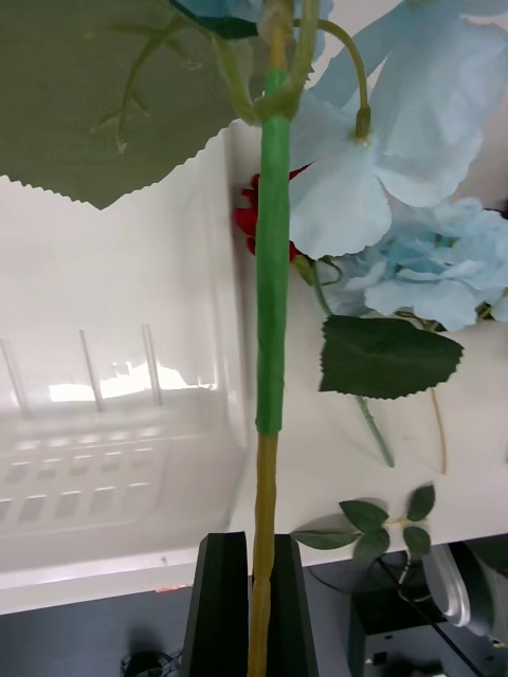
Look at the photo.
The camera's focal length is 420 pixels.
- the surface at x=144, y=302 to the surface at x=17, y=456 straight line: 7 inches
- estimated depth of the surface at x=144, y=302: 13 inches
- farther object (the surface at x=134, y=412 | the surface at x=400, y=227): The surface at x=134, y=412
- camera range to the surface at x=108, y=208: 11 inches
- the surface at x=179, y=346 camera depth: 13 inches
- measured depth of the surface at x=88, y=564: 10 inches
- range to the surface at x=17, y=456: 14 inches
